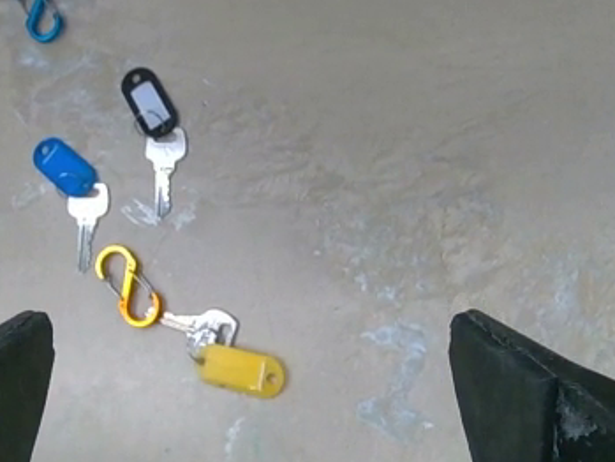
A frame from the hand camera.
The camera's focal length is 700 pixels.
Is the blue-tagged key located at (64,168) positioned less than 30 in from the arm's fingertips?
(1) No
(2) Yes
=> 2
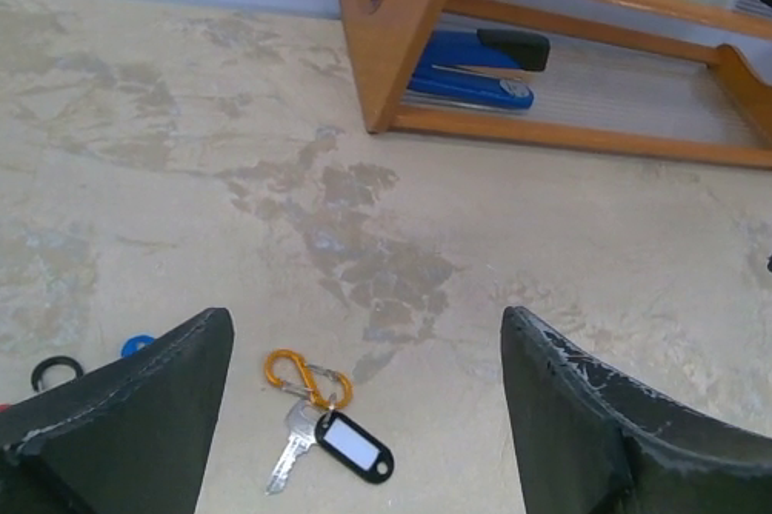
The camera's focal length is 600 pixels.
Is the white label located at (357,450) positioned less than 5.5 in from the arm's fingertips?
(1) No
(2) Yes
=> 1
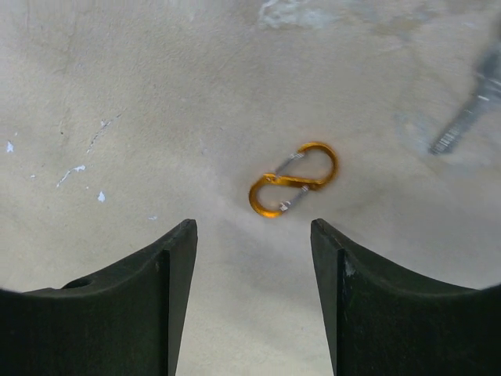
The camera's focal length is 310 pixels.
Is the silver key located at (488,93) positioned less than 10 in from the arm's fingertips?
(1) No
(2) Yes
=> 2
